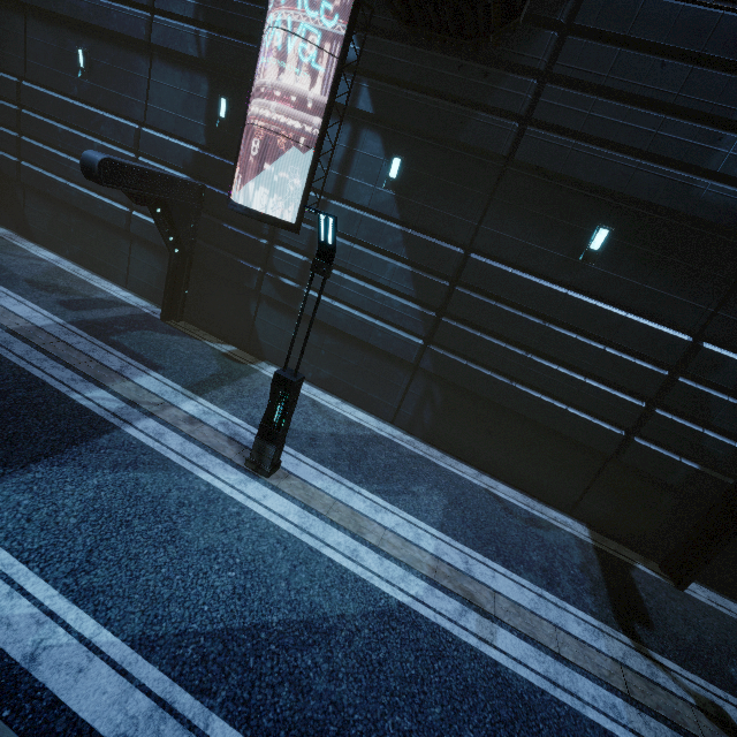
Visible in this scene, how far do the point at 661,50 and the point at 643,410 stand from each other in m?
8.21

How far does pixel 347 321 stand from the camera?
465 inches

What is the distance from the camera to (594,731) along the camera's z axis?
5.76 metres

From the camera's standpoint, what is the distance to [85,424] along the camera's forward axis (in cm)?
778

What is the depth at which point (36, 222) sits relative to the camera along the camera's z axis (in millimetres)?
15688

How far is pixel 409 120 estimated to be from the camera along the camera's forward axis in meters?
9.82

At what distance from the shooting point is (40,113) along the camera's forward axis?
46.0 feet

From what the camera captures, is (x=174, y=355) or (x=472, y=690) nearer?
(x=472, y=690)

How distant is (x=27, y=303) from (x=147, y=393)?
19.1 ft

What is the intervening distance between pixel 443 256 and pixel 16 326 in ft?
38.9

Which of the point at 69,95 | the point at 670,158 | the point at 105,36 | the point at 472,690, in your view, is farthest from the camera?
the point at 69,95

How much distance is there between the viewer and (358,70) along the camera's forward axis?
32.8 feet

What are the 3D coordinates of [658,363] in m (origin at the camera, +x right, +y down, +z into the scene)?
(7.44, -0.13, 9.47)

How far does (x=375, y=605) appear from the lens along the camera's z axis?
6.39 m

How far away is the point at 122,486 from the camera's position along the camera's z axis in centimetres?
675

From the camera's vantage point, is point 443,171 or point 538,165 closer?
point 538,165

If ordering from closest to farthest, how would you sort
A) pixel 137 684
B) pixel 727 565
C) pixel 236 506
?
pixel 137 684 → pixel 236 506 → pixel 727 565

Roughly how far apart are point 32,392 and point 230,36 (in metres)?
11.4

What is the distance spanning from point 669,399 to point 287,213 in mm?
12028

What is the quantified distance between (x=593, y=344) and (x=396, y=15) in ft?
30.7

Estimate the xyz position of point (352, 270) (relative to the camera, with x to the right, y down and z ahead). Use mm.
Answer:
(-478, -3029, 11336)

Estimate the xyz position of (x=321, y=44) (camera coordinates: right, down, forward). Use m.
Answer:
(-1.28, -8.92, 10.14)

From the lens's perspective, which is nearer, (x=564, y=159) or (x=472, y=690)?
(x=472, y=690)
